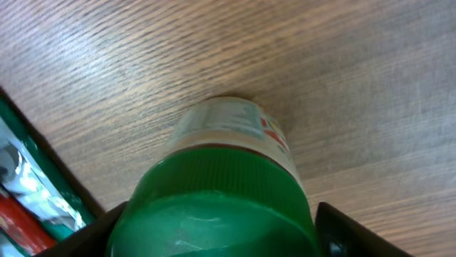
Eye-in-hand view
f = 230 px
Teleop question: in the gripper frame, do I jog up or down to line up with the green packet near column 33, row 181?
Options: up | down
down
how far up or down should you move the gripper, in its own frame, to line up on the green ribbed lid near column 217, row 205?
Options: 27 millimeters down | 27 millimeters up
27 millimeters up
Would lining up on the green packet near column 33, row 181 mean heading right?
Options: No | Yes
No
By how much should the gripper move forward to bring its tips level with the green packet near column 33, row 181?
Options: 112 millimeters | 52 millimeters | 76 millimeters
52 millimeters
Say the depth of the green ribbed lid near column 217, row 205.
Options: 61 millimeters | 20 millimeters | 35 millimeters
61 millimeters
